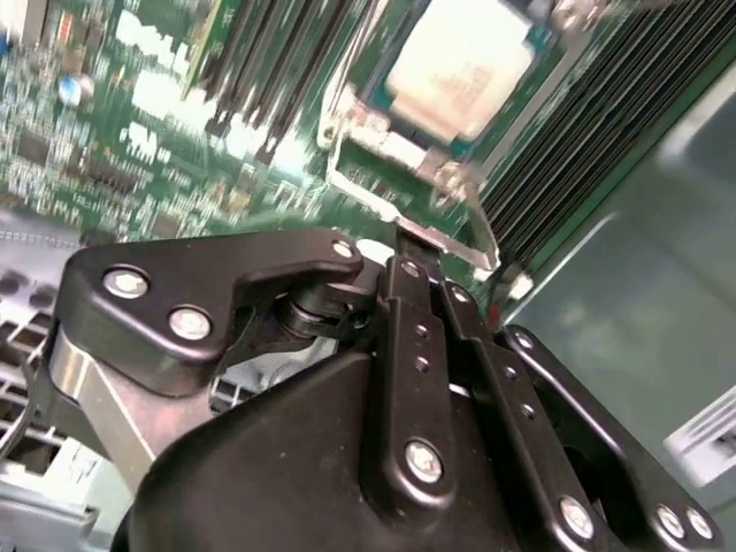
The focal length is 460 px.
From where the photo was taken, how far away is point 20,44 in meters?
0.162

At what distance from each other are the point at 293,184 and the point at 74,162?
0.296 ft

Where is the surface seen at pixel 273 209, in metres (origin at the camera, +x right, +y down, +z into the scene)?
(-0.041, -0.028, 0.201)

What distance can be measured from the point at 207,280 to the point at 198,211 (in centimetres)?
13.0

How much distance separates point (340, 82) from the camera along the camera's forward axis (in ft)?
0.559

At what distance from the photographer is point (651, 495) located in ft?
0.282

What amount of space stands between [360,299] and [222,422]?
0.056 metres

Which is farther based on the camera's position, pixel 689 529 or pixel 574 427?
pixel 574 427

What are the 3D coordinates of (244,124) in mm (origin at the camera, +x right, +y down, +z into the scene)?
(-46, -56, 170)

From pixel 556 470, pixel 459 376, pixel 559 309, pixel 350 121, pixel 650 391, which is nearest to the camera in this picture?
pixel 556 470

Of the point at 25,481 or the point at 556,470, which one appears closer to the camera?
the point at 556,470

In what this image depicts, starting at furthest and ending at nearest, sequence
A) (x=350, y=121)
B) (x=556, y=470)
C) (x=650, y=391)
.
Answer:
(x=350, y=121)
(x=650, y=391)
(x=556, y=470)

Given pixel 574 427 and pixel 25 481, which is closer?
pixel 574 427

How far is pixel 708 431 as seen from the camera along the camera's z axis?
0.416 feet

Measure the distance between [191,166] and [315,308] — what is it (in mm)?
112

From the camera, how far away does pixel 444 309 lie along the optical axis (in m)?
0.120

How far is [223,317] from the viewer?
76 millimetres

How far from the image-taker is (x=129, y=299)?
0.226ft

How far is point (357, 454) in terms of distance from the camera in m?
0.068

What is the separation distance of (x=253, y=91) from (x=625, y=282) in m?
0.160

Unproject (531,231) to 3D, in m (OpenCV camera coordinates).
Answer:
(0.075, -0.019, 0.207)

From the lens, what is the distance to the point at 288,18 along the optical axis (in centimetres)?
15.8
